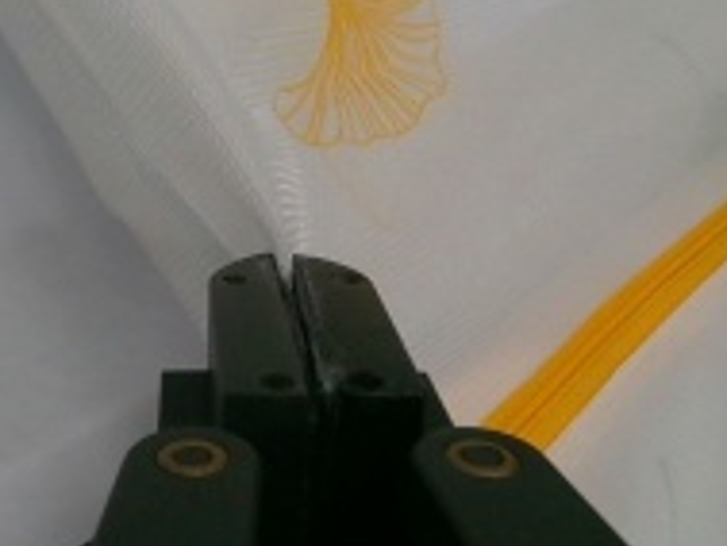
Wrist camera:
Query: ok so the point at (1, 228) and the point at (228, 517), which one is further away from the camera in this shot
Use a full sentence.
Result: As for the point at (1, 228) and the point at (228, 517), the farther away is the point at (1, 228).
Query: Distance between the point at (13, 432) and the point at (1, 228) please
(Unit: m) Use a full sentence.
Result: The direct distance between the point at (13, 432) and the point at (1, 228) works out to 0.035 meters.
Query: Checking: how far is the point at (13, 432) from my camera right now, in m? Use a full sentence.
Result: The image puts the point at (13, 432) at a depth of 0.128 meters.
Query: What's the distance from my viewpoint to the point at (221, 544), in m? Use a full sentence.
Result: The range from the camera to the point at (221, 544) is 0.060 meters.
